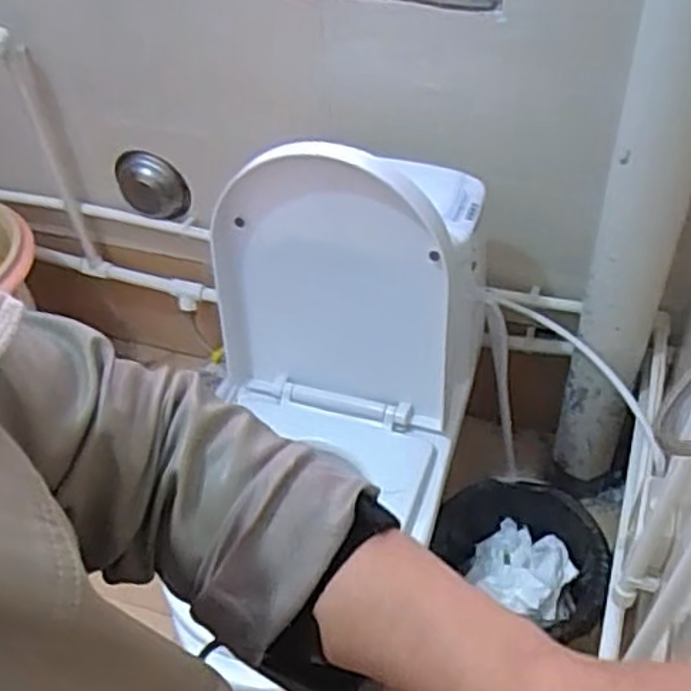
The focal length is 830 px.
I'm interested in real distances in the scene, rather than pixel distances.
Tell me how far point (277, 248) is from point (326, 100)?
32.5cm

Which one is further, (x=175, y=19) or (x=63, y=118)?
(x=63, y=118)

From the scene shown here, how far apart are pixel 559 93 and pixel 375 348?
45.1 centimetres

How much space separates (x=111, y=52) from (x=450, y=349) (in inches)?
30.27

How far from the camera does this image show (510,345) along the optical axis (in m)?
1.50

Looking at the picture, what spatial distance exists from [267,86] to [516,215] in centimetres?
45.3

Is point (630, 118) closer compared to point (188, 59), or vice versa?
point (630, 118)

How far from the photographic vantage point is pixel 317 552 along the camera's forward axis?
0.35m

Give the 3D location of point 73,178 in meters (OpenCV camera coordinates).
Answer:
(-0.489, -0.300, 1.556)

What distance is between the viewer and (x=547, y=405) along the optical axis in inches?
63.05

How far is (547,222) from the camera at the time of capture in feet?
4.39

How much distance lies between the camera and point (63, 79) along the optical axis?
148.8 centimetres

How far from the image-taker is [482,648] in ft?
1.07

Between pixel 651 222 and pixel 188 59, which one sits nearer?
pixel 651 222

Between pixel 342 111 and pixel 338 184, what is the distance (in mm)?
345

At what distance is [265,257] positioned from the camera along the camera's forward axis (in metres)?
1.16

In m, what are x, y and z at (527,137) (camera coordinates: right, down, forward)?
(0.280, -0.315, 1.264)

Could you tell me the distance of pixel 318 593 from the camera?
0.35 metres

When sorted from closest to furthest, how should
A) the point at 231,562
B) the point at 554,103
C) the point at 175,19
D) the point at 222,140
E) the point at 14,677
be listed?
the point at 14,677
the point at 231,562
the point at 554,103
the point at 175,19
the point at 222,140

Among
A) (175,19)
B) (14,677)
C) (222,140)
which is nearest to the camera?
(14,677)

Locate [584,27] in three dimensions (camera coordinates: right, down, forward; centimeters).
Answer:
(31.6, -41.5, 108.9)

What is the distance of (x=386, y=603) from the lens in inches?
13.40

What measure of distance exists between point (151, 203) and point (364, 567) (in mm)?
1320
